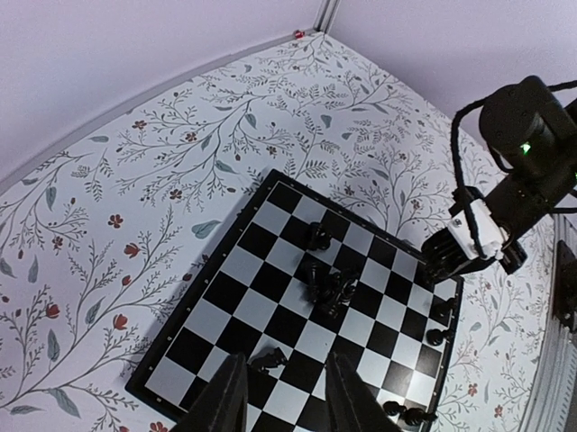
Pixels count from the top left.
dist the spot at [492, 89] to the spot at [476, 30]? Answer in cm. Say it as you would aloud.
thirteen centimetres
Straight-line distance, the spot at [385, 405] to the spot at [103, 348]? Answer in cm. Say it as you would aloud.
twenty-seven centimetres
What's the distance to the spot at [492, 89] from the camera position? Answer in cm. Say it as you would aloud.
fifty-two centimetres
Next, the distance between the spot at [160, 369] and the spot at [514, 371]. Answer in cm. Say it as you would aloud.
forty-four centimetres
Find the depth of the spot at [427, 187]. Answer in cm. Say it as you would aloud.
forty-four centimetres
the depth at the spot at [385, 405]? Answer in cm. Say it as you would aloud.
twenty-four centimetres
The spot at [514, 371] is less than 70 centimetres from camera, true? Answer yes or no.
yes
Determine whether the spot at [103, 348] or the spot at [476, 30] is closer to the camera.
the spot at [103, 348]
